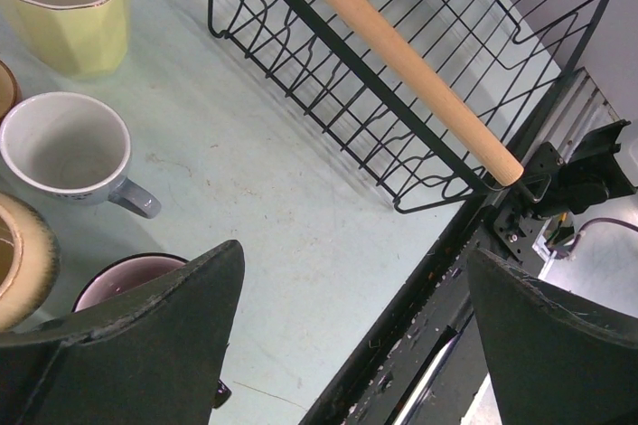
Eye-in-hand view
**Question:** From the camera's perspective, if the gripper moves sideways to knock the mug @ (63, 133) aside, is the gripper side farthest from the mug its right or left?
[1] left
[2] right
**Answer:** 2

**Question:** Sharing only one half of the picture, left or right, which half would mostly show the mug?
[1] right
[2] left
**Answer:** 2

